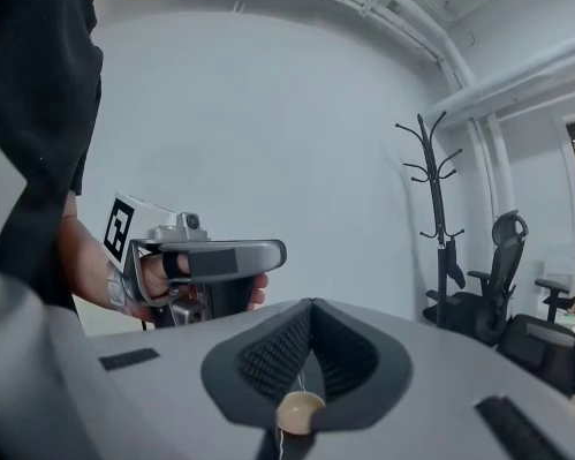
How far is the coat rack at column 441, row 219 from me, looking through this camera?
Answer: approximately 730 mm
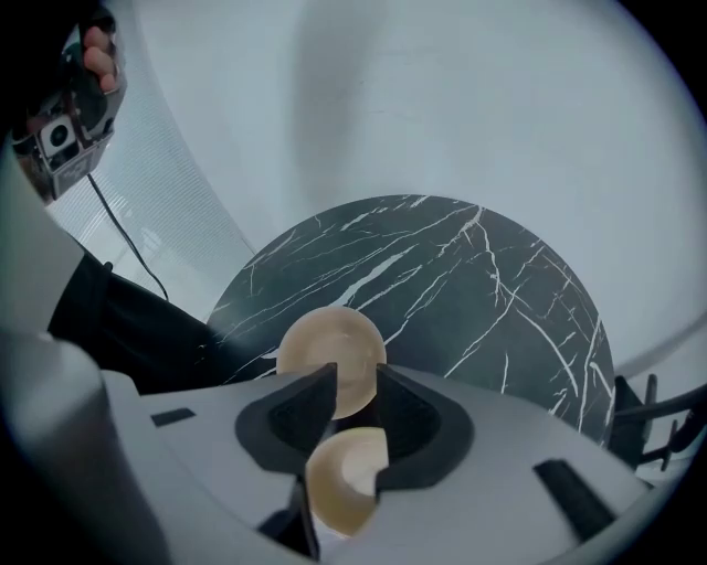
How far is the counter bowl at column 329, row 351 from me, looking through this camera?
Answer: approximately 206 mm
